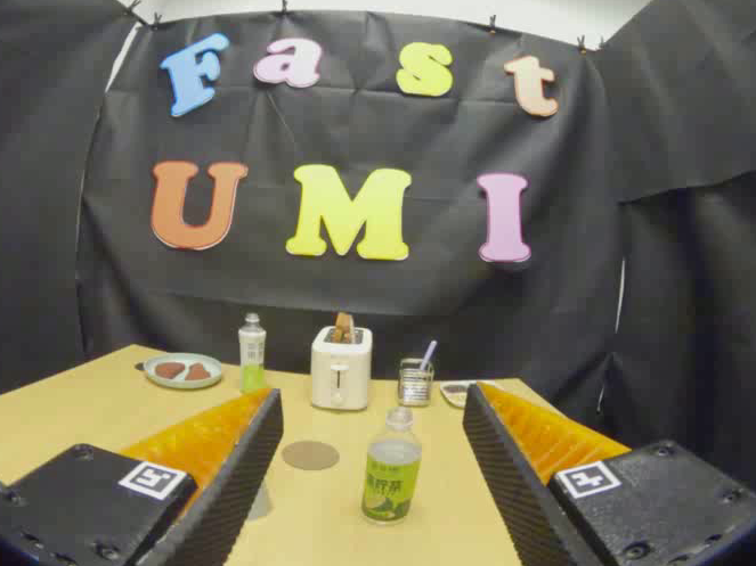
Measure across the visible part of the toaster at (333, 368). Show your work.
Real span ≈ 12.3 cm
Edges: (310, 368), (371, 368)
Span in pixels = 371 − 310 = 61 px
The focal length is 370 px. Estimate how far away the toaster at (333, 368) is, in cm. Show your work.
Depth = focal length × real span ÷ span in pixels = 370 × 12.3 ÷ 61 = 74.6 cm
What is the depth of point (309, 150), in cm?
104.9
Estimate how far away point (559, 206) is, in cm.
103.6
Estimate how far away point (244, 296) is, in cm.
97.7
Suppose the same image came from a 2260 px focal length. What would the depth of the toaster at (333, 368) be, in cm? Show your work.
Depth = focal length × real span ÷ span in pixels = 2260 × 12.3 ÷ 61 = 455.7 cm
